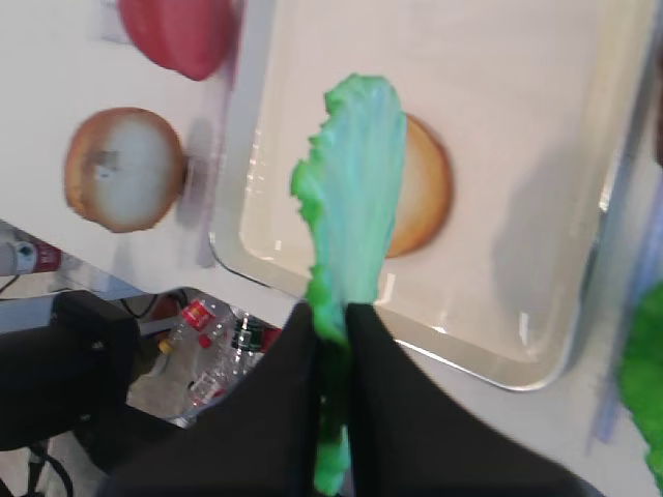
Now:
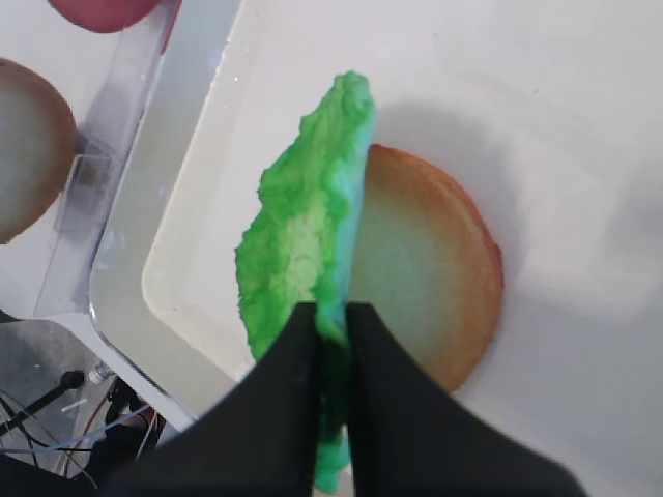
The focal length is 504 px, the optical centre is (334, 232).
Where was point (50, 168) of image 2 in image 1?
[173, 175]
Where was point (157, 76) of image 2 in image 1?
[233, 100]
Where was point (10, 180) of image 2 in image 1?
[153, 184]
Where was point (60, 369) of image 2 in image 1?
hidden
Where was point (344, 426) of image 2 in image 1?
on the gripper
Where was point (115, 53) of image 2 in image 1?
[199, 99]
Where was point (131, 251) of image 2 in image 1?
[232, 214]
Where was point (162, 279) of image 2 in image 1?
[254, 229]
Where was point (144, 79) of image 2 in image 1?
[221, 109]
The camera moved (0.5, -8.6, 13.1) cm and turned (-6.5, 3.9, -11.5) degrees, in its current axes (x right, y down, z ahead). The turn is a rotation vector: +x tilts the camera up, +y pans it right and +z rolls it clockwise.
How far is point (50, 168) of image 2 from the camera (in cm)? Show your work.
Same point in image 1: (173, 175)
Lens distortion: small
Corrected for the turn = (173, 175) rotated by (6.5, -3.9, 11.5) degrees = (152, 78)
Disparity in x = 152 - 50 = 102 px
Pixels from centre = 152 - 334 = -182 px
Depth = (focal length * move right - pixels from centre * move ahead) / disparity = (504 * 0.5 - (-182) * 13.1) / 102 = (252 - (-2384.2)) / 102 = 2636.2 / 102 = 25.8 cm
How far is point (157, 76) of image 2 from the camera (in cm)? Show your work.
Same point in image 1: (233, 100)
Lens distortion: small
Corrected for the turn = (233, 100) rotated by (6.5, -3.9, 11.5) degrees = (228, 12)
Disparity in x = 228 - 157 = 71 px
Pixels from centre = 228 - 334 = -106 px
Depth = (focal length * move right - pixels from centre * move ahead) / disparity = (504 * 0.5 - (-106) * 13.1) / 71 = (252 - (-1388.6)) / 71 = 1640.6 / 71 = 23.1 cm
